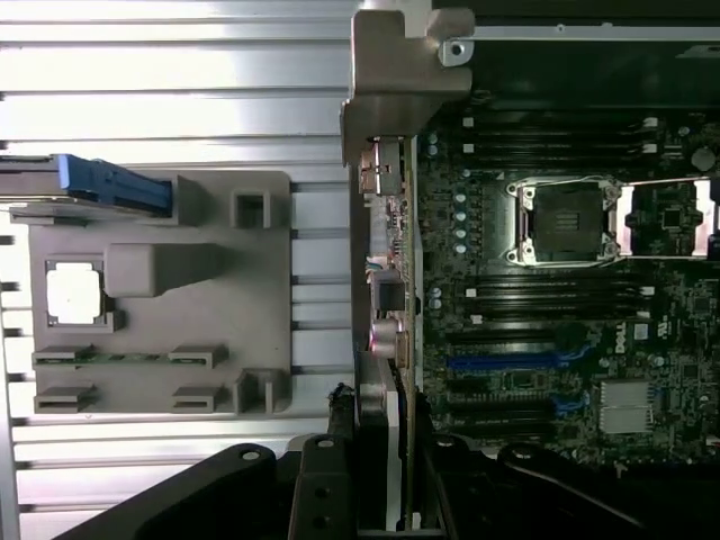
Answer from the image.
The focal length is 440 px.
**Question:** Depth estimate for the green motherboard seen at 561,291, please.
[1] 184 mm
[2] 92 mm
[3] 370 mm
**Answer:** [3] 370 mm

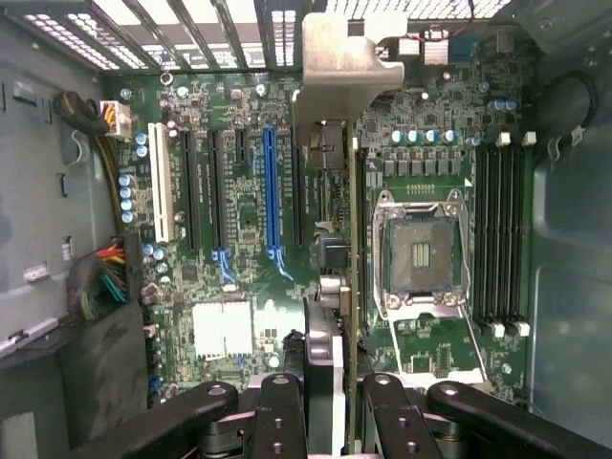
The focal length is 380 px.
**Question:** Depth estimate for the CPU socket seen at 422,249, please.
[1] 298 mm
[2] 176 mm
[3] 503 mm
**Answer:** [1] 298 mm

